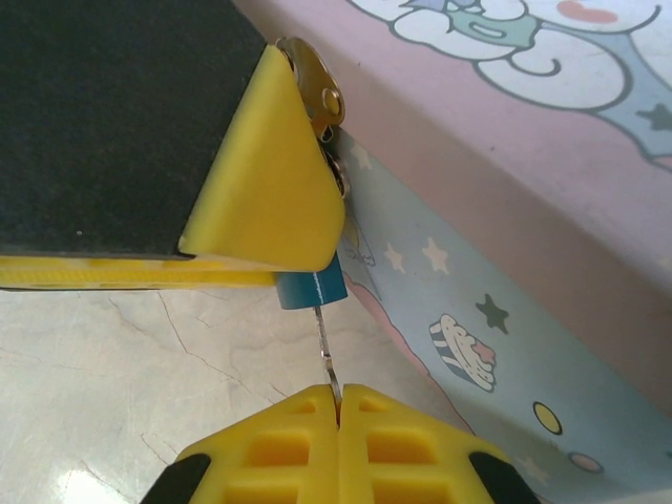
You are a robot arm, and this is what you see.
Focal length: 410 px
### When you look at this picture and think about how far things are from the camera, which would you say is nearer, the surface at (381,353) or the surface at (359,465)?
The surface at (359,465) is nearer the lens.

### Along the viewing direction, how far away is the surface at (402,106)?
Maybe 0.06 m.

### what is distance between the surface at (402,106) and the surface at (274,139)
About 0.02 m, straight-line.

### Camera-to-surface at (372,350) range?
0.15 m, roughly.

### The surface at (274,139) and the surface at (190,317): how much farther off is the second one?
It's 0.10 m deeper.

